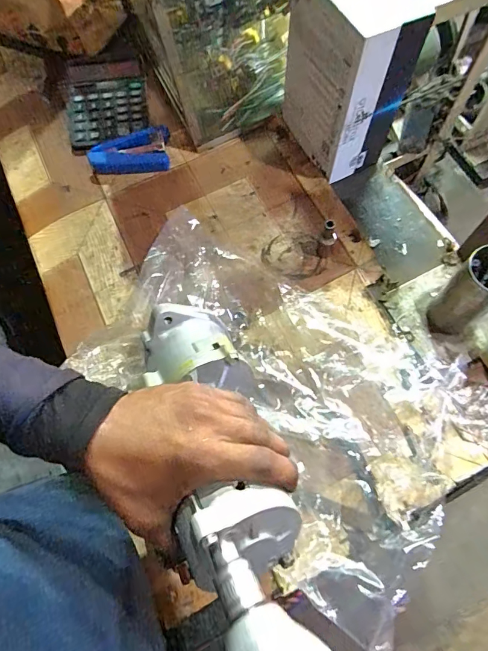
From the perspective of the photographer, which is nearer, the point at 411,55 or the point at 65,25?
the point at 411,55

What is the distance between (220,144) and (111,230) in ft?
0.677

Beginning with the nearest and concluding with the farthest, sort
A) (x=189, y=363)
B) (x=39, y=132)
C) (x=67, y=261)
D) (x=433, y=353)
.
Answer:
(x=189, y=363)
(x=433, y=353)
(x=67, y=261)
(x=39, y=132)

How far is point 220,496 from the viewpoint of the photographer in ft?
0.899

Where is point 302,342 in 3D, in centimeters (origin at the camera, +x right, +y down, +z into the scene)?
(7.0, 1.8, 48.1)

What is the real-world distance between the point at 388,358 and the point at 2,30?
32.87 inches

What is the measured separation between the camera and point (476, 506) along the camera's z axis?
3.598 feet

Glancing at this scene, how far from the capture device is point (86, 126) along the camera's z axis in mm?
600

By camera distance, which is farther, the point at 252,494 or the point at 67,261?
the point at 67,261

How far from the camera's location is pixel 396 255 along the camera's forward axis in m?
0.513

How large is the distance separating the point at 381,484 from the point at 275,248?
30.2 cm

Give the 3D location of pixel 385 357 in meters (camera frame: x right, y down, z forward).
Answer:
(0.160, 0.035, 0.457)

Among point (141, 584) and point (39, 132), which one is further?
point (39, 132)

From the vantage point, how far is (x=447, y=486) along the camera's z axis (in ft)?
1.394

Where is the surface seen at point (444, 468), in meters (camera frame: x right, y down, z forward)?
(0.210, 0.147, 0.430)

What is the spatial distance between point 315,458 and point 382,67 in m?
0.416

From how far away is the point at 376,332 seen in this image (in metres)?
0.479

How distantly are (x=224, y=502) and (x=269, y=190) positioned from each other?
423mm

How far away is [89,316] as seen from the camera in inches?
20.41

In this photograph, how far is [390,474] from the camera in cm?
42.9

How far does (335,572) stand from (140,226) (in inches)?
18.32

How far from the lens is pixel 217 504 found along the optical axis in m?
0.270

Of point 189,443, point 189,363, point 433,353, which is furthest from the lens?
point 433,353
